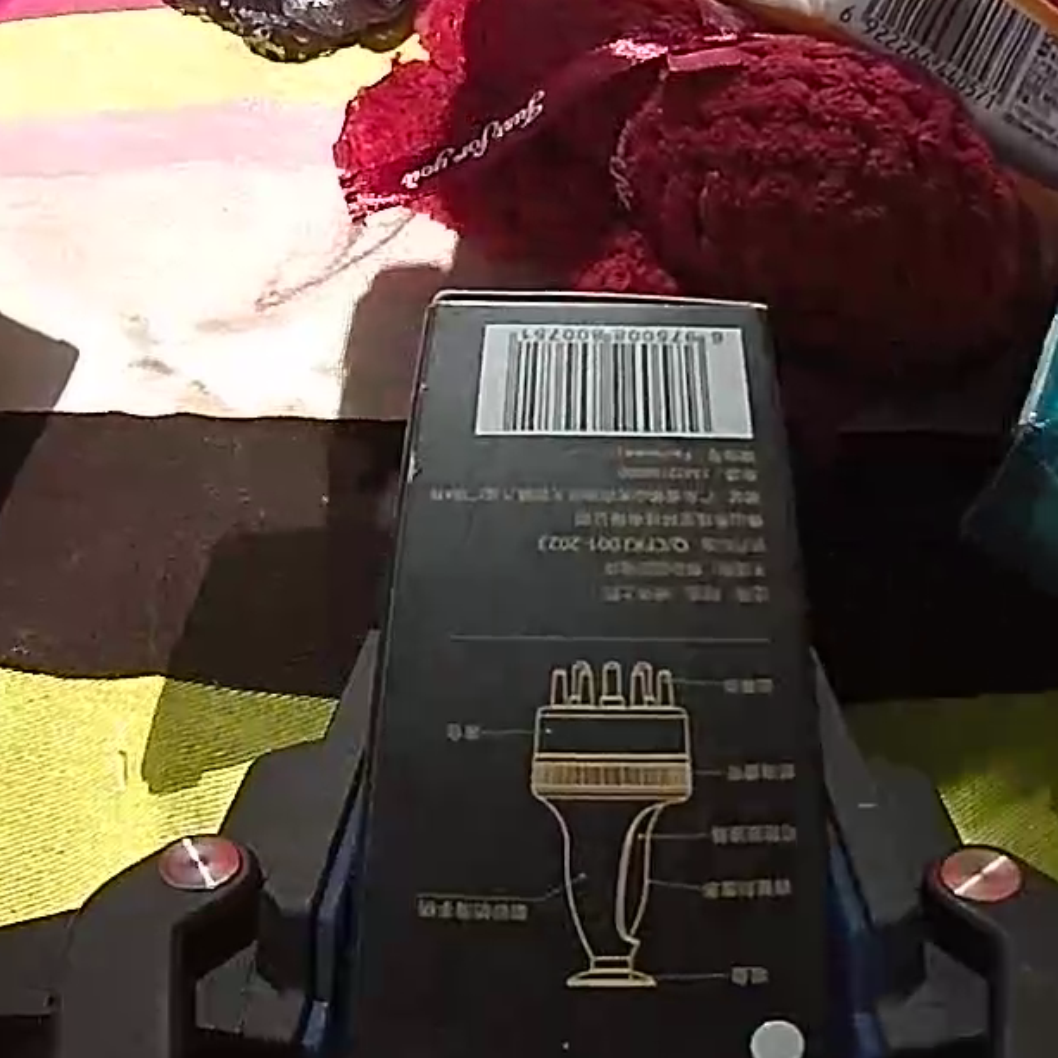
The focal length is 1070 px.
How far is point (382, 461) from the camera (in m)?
0.15
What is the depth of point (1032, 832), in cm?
11.6
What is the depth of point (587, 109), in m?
0.15
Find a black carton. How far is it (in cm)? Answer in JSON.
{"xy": [587, 889], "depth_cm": 7.6}
